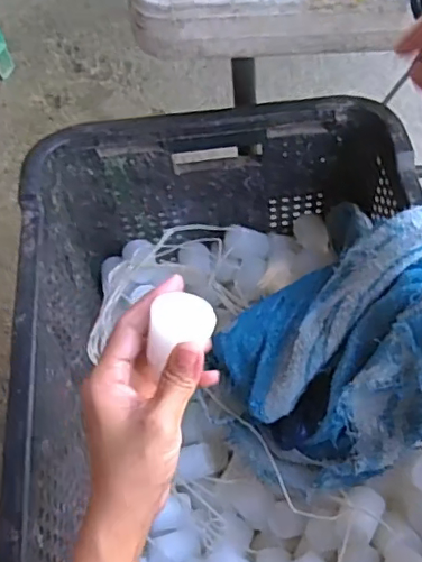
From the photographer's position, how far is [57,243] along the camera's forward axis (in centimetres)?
63.2

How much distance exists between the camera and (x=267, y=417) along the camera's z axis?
57.7 centimetres

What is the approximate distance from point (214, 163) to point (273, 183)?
6.9 cm

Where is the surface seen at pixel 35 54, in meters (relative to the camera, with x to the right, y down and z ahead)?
(-0.426, -0.558, 1.646)

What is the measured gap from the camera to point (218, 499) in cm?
62.6

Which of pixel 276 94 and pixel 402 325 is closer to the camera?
pixel 402 325

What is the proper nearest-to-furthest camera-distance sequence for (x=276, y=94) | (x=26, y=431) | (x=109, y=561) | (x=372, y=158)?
(x=109, y=561)
(x=26, y=431)
(x=372, y=158)
(x=276, y=94)

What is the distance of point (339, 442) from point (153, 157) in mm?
344

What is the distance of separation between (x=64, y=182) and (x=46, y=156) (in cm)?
4.4

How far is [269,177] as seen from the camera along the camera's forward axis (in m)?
0.695

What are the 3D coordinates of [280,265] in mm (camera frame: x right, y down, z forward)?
(83, -17, 723)

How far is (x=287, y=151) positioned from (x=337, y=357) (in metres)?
0.241

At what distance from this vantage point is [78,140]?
63.9 cm

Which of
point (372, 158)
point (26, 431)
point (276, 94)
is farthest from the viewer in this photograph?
point (276, 94)

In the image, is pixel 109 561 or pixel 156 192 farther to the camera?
pixel 156 192

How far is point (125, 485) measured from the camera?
356mm

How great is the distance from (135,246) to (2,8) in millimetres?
1254

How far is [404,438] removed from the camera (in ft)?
1.745

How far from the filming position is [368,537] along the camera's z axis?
1.702 feet

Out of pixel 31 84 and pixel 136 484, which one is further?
pixel 31 84

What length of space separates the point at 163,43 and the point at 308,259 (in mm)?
289

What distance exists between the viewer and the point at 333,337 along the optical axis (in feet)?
1.802

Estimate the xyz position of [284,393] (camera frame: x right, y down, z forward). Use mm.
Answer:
(70, 105, 568)
